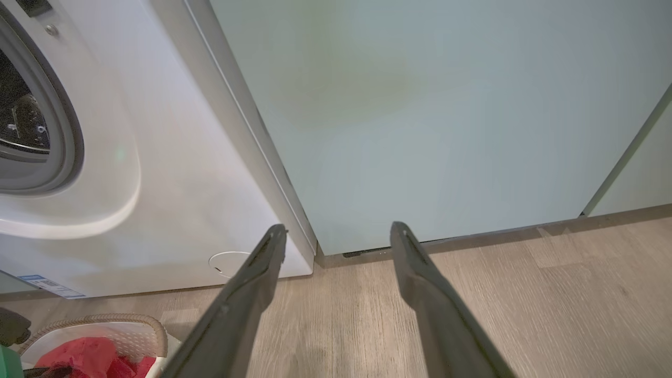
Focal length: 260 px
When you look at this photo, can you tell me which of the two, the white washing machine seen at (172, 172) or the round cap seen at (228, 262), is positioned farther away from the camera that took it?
The round cap

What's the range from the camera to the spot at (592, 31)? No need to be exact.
19 cm

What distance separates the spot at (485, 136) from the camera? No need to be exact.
27 cm

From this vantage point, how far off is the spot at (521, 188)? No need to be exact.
33 cm

